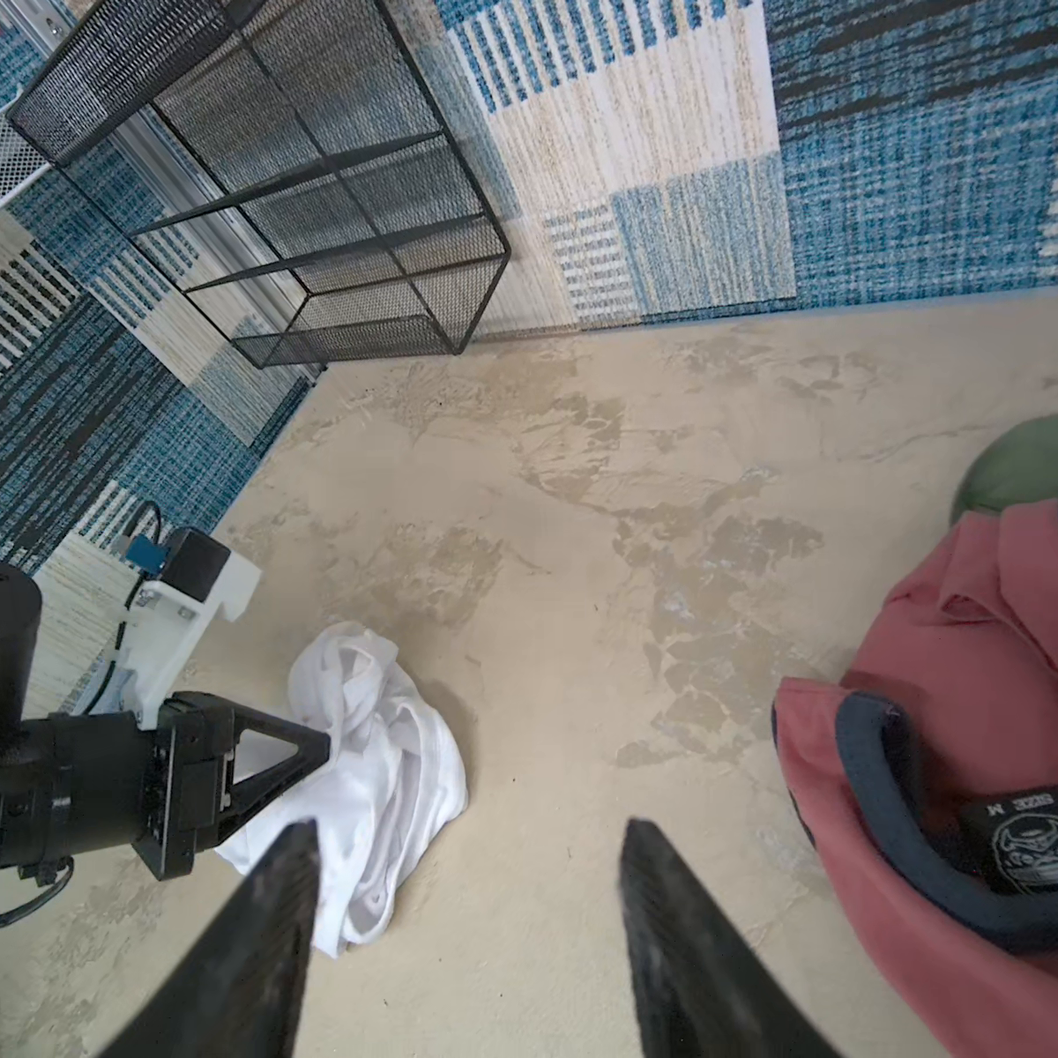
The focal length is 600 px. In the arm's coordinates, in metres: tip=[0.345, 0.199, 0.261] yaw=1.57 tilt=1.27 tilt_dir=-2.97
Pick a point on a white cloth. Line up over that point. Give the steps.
White cloth: pixel (387, 791)
Spot straight below the gripper: (743, 1022)
Offset right in the image ~ -0.169 m
Offset up in the image ~ 0.111 m
Image right, in the arm's axes = (cos(yaw), sin(yaw)) = (cos(1.57), sin(1.57)) = (0.001, 1.000)
Image up, in the arm's axes = (-sin(yaw), cos(yaw)) = (-1.000, 0.001)
Move = offset right * image right + offset up * image up = -0.169 * (0.001, 1.000) + 0.111 * (-1.000, 0.001) = (-0.111, -0.169) m
Target = tip + move = (0.345, 0.199) + (-0.111, -0.169) = (0.234, 0.030) m
Distance to move = sqrt((-0.111)**2 + (-0.169)**2) = 0.202 m
Already lined up (within 0.02 m)? 0.202 >= 0.02, so no
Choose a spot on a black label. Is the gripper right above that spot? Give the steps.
Black label: pixel (1039, 835)
Spot straight below the gripper: (743, 1022)
Offset right in the image ~ 0.114 m
Offset up in the image ~ 0.032 m
Image right, in the arm's axes = (cos(yaw), sin(yaw)) = (cos(1.57), sin(1.57)) = (0.001, 1.000)
Image up, in the arm's axes = (-sin(yaw), cos(yaw)) = (-1.000, 0.001)
Move = offset right * image right + offset up * image up = 0.114 * (0.001, 1.000) + 0.032 * (-1.000, 0.001) = (-0.032, 0.114) m
Target = tip + move = (0.345, 0.199) + (-0.032, 0.114) = (0.313, 0.313) m
Distance to move = sqrt((-0.032)**2 + 0.114**2) = 0.118 m
Lined up (within 0.02 m)? 0.118 >= 0.02, so no
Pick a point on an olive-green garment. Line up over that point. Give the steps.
Olive-green garment: pixel (1052, 450)
Spot straight below the gripper: (743, 1022)
Offset right in the image ~ 0.215 m
Offset up in the image ~ 0.196 m
Image right, in the arm's axes = (cos(yaw), sin(yaw)) = (cos(1.57), sin(1.57)) = (0.001, 1.000)
Image up, in the arm's axes = (-sin(yaw), cos(yaw)) = (-1.000, 0.001)
Move = offset right * image right + offset up * image up = 0.215 * (0.001, 1.000) + 0.196 * (-1.000, 0.001) = (-0.196, 0.215) m
Target = tip + move = (0.345, 0.199) + (-0.196, 0.215) = (0.149, 0.414) m
Distance to move = sqrt((-0.196)**2 + 0.215**2) = 0.291 m
Already lined up (within 0.02 m)? 0.291 >= 0.02, so no
